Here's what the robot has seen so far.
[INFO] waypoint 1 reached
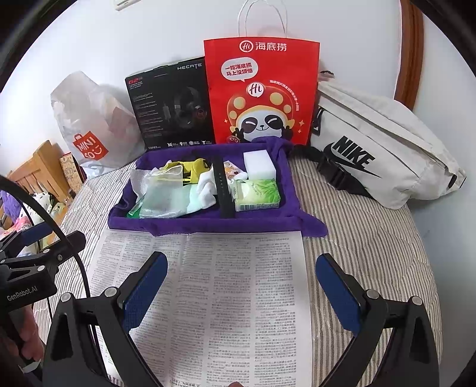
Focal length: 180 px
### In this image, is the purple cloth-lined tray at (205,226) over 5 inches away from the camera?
yes

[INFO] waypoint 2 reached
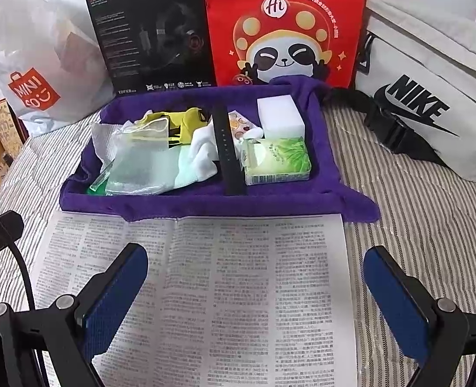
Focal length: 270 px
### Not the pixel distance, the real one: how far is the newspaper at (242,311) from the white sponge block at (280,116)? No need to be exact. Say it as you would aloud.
nine inches

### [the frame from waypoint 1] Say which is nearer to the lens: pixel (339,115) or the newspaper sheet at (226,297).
the newspaper sheet at (226,297)

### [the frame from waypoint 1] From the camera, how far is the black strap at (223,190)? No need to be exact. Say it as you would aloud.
twelve inches

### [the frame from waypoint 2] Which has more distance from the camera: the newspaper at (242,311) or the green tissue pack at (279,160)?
the green tissue pack

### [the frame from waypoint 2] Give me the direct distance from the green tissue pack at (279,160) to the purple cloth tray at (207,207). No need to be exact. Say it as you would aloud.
four inches

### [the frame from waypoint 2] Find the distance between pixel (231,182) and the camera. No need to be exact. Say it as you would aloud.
twelve inches

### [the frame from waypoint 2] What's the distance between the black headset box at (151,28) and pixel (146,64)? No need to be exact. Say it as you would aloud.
three inches

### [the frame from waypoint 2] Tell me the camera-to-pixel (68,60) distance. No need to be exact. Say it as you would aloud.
fourteen inches

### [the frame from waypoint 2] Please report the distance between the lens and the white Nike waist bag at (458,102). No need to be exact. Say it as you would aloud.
nine inches

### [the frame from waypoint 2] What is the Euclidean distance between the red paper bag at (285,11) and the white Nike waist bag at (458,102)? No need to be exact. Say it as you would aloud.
ten inches

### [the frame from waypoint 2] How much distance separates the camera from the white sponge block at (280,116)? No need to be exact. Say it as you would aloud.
thirteen inches

